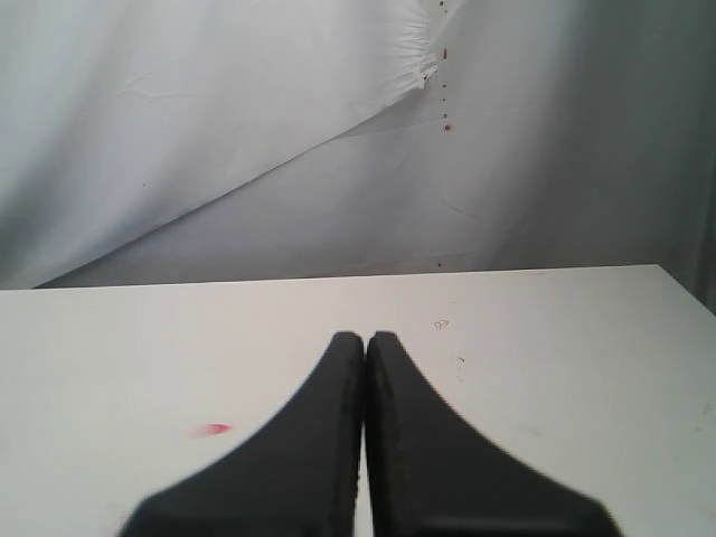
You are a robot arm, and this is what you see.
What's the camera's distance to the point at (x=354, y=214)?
It's 0.985 m away.

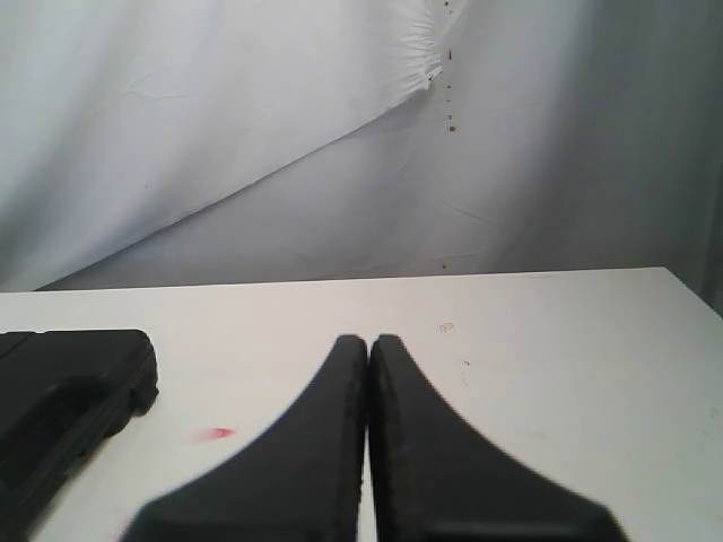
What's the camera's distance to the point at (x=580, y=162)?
It's 0.929 m away.

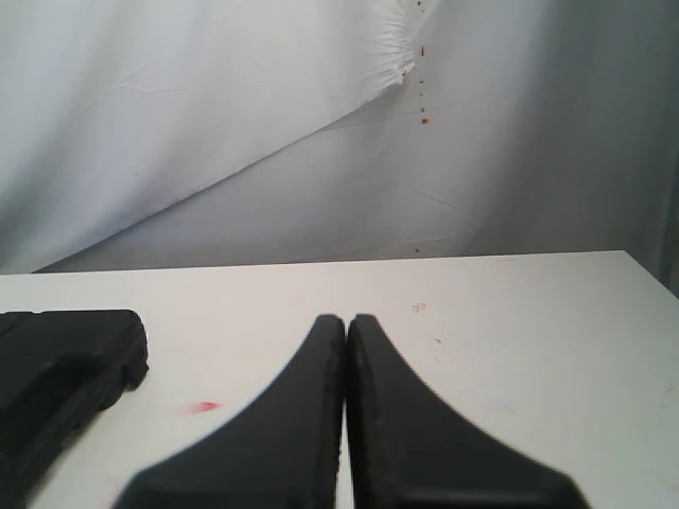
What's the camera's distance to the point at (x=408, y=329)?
It's 0.554 m away.

